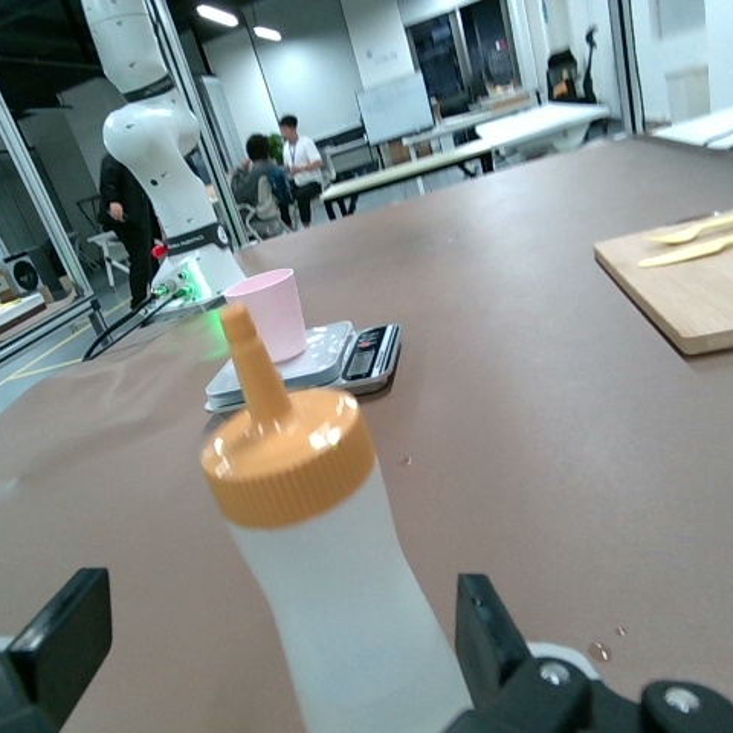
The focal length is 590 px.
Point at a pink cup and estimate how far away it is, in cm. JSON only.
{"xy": [271, 297], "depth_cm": 58.6}
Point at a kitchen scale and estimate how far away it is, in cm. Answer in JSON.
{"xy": [348, 359], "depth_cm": 62.2}
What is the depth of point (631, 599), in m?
0.27
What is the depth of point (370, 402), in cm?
55.9
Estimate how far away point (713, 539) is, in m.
0.29
